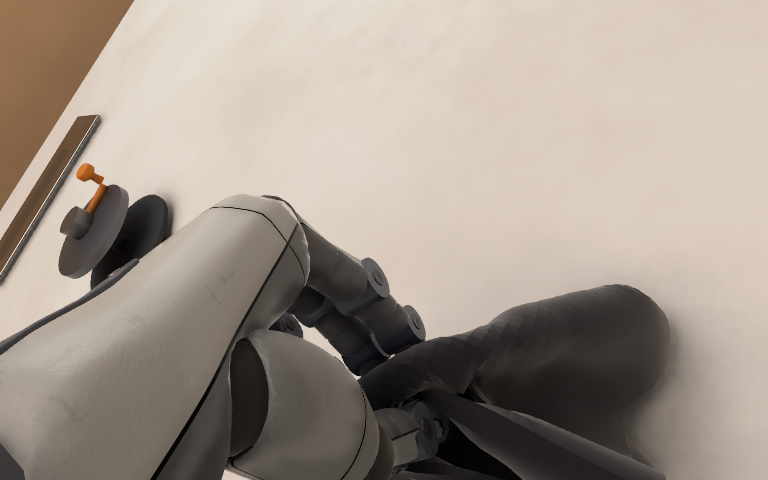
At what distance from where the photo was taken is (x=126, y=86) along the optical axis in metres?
1.02

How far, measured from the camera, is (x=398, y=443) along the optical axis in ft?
0.47

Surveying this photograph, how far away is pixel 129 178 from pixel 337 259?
0.74 metres

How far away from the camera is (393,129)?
0.46m

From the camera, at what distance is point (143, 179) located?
0.75 m

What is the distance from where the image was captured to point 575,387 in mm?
221

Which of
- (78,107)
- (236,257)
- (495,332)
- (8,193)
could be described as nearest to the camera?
(236,257)

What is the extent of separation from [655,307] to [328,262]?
157 millimetres

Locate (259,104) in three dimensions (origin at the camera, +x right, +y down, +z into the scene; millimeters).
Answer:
(-156, -170, 638)

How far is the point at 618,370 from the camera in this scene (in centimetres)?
22.6

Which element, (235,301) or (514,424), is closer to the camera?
(235,301)

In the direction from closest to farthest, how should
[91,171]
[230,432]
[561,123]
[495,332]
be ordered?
[230,432] < [495,332] < [561,123] < [91,171]

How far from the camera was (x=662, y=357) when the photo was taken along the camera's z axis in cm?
23.4

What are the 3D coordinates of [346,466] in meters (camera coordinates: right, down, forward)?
(-0.008, 0.049, 0.110)

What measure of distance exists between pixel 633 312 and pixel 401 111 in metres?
0.30

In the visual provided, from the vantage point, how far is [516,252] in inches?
12.96

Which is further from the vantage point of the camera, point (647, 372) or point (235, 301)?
point (647, 372)

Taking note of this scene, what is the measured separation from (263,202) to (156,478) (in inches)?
3.02

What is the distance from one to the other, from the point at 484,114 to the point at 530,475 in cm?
29.7

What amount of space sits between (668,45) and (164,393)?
0.37 meters

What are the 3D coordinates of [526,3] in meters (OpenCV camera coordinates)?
(0.120, -0.199, 0.429)

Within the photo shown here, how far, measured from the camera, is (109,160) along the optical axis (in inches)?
34.71

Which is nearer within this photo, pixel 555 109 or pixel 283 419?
pixel 283 419
